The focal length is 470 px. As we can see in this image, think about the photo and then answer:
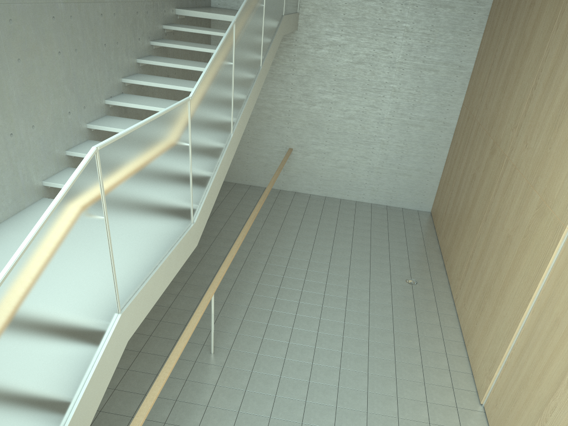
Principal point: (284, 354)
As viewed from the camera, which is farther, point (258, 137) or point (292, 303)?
point (258, 137)

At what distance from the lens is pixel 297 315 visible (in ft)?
20.4

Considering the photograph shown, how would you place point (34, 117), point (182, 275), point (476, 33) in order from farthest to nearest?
point (476, 33), point (182, 275), point (34, 117)

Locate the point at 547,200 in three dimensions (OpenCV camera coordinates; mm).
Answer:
(2437, -1421, 4362)

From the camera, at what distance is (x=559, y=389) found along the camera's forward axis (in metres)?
3.58

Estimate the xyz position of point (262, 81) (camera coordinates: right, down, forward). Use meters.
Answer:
(-0.28, -3.51, 6.06)

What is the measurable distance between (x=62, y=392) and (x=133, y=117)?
4.93 m

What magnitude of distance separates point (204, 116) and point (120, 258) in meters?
1.90

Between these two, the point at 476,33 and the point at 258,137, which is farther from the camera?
the point at 258,137

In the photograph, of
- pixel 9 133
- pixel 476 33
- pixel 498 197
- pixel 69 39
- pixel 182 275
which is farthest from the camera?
pixel 476 33

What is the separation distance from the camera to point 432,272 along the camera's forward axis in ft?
25.0

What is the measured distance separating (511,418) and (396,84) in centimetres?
687

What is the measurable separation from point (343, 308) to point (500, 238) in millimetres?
2091

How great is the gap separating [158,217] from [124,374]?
2138 millimetres

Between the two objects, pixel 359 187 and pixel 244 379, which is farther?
pixel 359 187

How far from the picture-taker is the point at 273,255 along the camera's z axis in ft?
24.7

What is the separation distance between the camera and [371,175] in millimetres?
9540

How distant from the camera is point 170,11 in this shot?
21.8ft

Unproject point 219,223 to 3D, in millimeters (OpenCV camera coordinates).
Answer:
(-1130, -2297, 8310)

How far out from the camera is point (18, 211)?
4206 mm

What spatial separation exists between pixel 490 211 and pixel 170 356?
4458mm

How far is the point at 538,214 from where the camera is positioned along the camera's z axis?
4491 mm

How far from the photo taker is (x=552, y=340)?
3886mm
